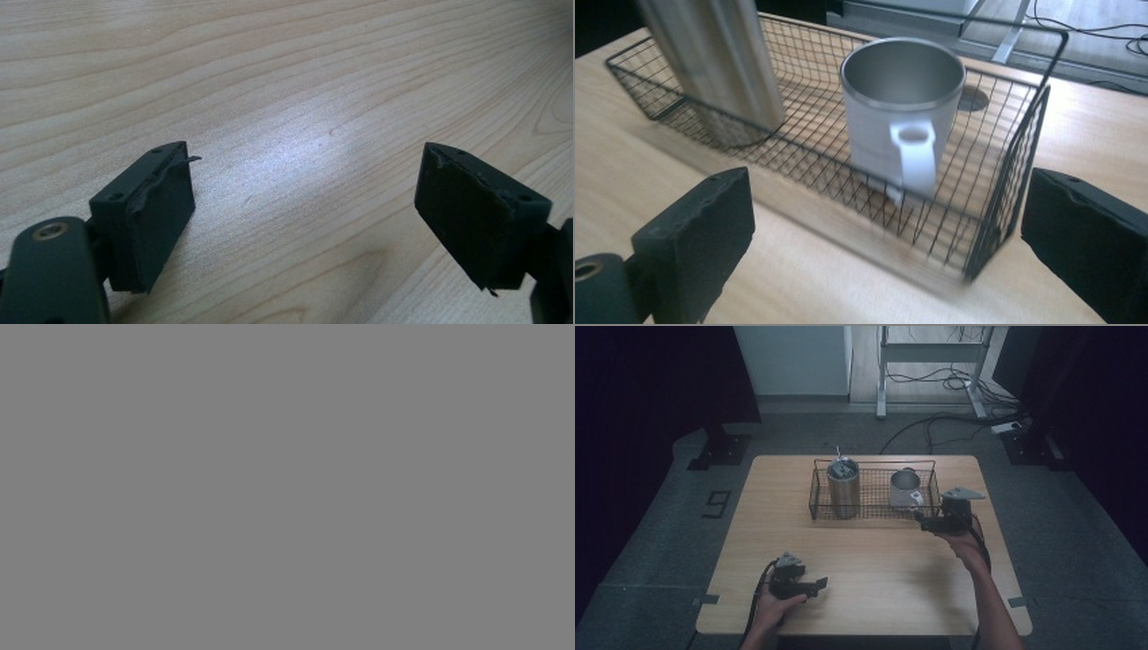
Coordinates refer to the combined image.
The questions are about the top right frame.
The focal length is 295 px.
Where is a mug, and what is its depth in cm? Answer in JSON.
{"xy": [904, 115], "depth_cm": 18.0}
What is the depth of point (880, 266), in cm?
22.0
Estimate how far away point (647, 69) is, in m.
0.42
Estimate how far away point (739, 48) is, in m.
0.24
